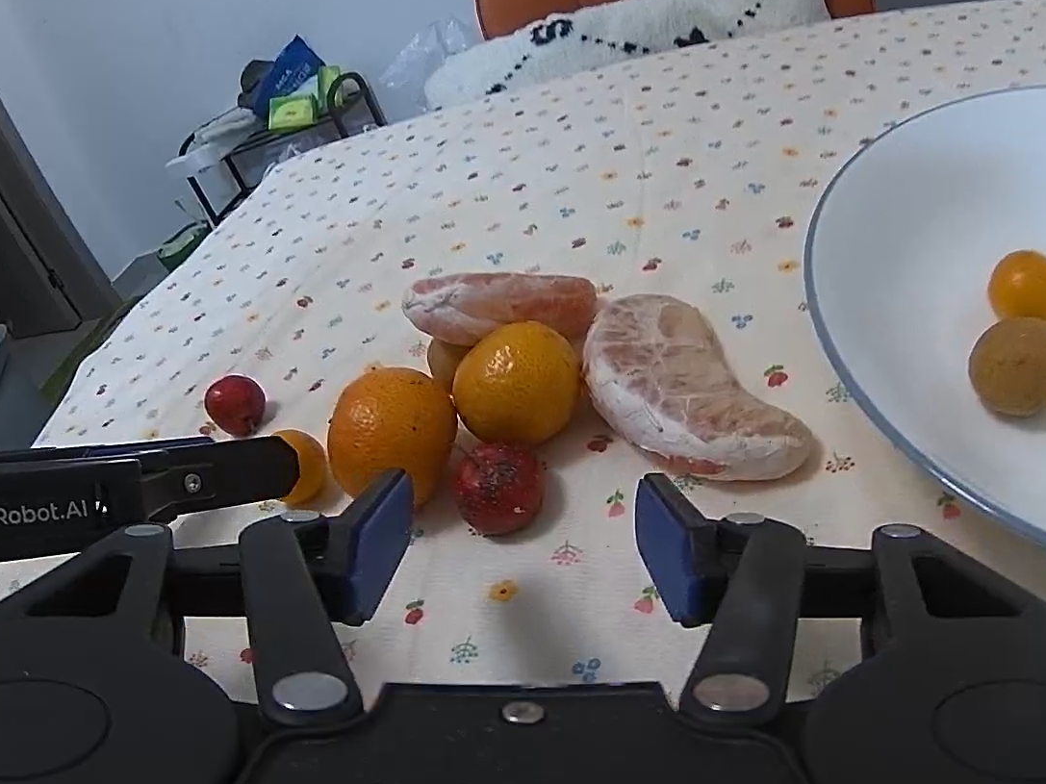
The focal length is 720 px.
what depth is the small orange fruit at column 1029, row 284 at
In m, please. 0.160
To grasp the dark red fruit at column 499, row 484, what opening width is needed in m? 0.024
